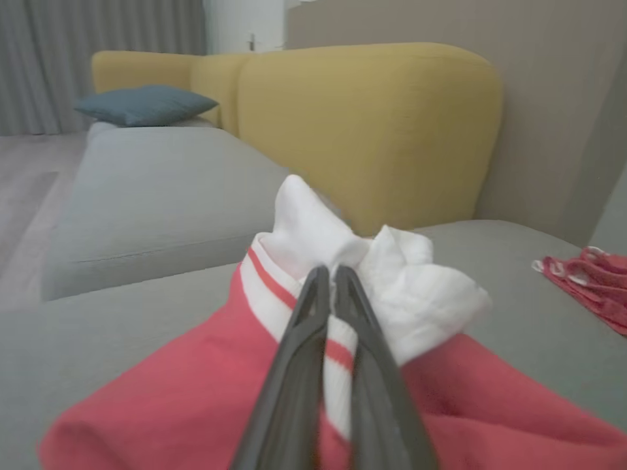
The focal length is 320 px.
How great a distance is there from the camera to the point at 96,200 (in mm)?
645

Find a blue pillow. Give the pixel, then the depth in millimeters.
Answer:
(145,105), 1467 millimeters

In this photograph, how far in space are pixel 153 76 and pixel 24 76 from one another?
1311 mm

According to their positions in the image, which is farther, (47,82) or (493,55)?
(47,82)

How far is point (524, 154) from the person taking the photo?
689mm

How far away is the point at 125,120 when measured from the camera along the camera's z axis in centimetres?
140.2

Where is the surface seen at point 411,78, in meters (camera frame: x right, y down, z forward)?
(0.184, -0.294, 0.597)

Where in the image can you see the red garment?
(174,397)

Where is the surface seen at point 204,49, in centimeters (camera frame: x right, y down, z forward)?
(-108.5, -186.4, 329.4)

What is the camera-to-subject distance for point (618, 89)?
55.0 centimetres

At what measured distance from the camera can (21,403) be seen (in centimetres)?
22.8

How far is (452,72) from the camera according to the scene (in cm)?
60.0

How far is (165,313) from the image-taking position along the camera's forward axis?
326 mm

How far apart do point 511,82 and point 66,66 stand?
3619mm

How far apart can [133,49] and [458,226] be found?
11.784 feet

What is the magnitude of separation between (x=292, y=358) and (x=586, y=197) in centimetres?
85.0

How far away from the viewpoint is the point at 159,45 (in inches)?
123.54

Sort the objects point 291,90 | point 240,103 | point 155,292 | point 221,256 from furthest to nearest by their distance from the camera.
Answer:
point 240,103 > point 291,90 > point 221,256 > point 155,292

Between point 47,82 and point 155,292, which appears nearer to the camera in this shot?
point 155,292
